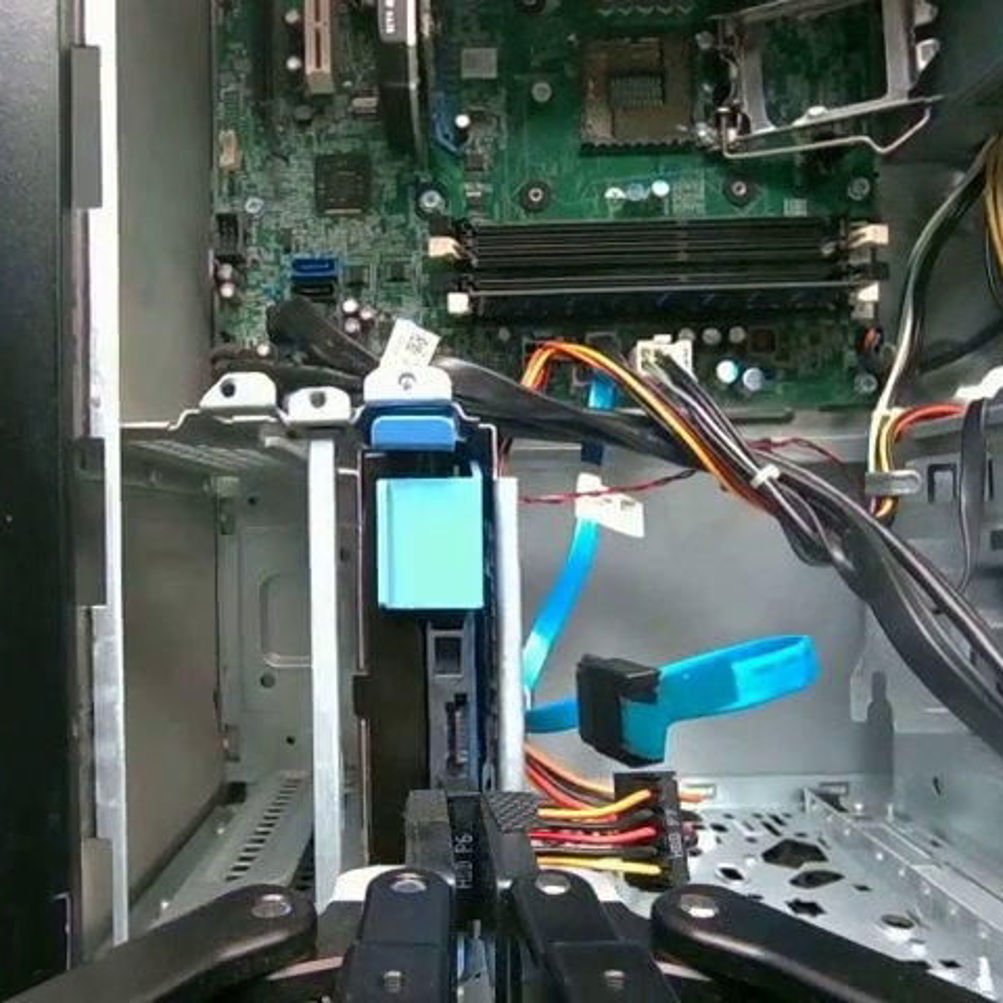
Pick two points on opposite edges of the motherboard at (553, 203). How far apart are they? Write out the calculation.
Physical span ≈ 24.2 cm
Opposite edges: (216, 203), (874, 203)
Span in pixels = 874 − 216 = 658 px
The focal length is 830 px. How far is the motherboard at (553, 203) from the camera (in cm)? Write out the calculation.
Depth = focal length × physical span ÷ span in pixels = 830 × 24.2 ÷ 658 = 30.5 cm
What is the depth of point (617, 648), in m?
0.321
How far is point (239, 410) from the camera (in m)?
0.170
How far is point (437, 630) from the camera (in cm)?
16.8
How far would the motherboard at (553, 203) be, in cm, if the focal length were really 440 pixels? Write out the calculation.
Depth = focal length × physical span ÷ span in pixels = 440 × 24.2 ÷ 658 = 16.2 cm
